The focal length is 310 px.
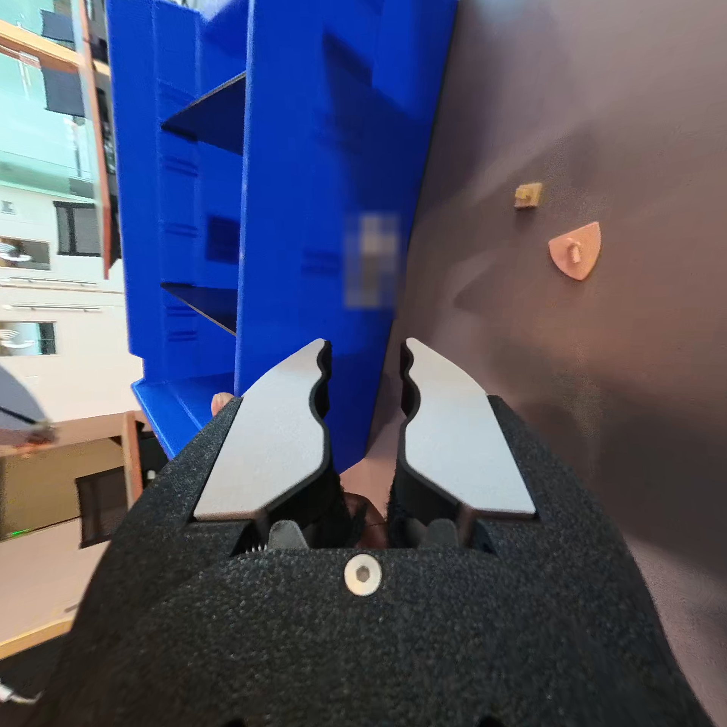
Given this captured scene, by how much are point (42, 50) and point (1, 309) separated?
263.6 centimetres

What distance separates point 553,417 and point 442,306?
73mm

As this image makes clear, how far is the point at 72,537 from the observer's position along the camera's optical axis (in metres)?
4.390

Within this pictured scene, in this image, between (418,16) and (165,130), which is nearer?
(418,16)

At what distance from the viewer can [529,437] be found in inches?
3.10

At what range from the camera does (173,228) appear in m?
0.259

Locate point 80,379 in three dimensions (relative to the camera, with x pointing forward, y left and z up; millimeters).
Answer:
(3707, 3440, -196)

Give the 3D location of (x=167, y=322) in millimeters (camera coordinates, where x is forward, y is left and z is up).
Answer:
(279, 179, 38)

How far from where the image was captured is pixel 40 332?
11.914 feet

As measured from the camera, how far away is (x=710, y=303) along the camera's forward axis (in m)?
0.091

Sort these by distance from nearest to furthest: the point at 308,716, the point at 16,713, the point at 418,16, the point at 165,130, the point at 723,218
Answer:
1. the point at 308,716
2. the point at 723,218
3. the point at 418,16
4. the point at 165,130
5. the point at 16,713

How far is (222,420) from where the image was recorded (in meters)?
0.085

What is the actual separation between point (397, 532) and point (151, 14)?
0.372 metres

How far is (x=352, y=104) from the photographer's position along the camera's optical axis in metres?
0.122

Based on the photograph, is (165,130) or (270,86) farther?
(165,130)

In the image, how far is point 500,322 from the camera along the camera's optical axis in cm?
14.0

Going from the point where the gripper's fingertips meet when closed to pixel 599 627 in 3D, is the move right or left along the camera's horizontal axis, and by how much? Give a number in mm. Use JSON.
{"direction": "right", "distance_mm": 36}

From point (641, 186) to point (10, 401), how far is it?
0.271 meters

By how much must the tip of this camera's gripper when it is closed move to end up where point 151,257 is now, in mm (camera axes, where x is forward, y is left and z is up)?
(112, 178, 80)

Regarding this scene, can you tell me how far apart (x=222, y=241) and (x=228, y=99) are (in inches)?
5.44

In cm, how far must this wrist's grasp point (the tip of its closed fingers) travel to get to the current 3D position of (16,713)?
44.7

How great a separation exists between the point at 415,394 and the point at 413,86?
145 mm

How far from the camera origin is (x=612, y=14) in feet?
0.338

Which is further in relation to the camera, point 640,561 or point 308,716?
point 640,561

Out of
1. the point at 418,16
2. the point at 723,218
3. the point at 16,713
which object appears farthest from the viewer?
the point at 16,713

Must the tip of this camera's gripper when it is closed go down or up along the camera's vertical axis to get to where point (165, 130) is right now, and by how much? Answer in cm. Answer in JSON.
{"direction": "up", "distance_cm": 17.0}

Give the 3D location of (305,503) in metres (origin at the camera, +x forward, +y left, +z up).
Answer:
(0.070, 0.013, -0.032)
